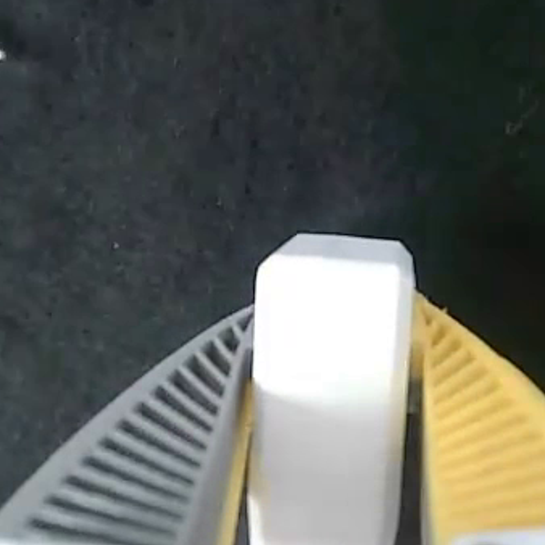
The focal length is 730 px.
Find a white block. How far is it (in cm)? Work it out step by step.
Pixel: (331, 431)
Opposite edges: (254, 418), (405, 428)
Size in pixels = sqrt((405 - 254)^2 + (428 - 418)^2) = 151 px
True size: about 2.2 cm
Depth = focal length * true size / size in pixels = 730 * 2.2 / 151 = 10.6 cm
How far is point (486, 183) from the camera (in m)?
0.129
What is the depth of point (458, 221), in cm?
13.0
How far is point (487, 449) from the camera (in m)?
0.094
